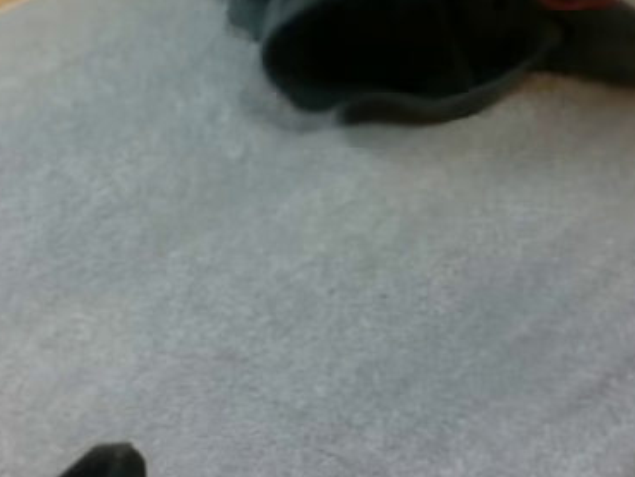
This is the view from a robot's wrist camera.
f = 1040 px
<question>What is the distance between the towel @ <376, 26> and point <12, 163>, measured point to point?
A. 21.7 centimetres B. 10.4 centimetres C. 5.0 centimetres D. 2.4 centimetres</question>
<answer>A</answer>
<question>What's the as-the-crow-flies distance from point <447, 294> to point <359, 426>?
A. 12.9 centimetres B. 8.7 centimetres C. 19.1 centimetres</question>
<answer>B</answer>
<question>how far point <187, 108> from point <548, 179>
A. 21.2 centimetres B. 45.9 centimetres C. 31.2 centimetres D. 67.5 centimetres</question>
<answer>A</answer>
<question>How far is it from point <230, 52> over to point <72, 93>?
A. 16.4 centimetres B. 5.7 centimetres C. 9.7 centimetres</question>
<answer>C</answer>
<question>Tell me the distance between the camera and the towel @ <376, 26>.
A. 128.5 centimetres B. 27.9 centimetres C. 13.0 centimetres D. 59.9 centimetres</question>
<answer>D</answer>
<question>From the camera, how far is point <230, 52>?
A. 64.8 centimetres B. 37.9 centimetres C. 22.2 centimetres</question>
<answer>A</answer>
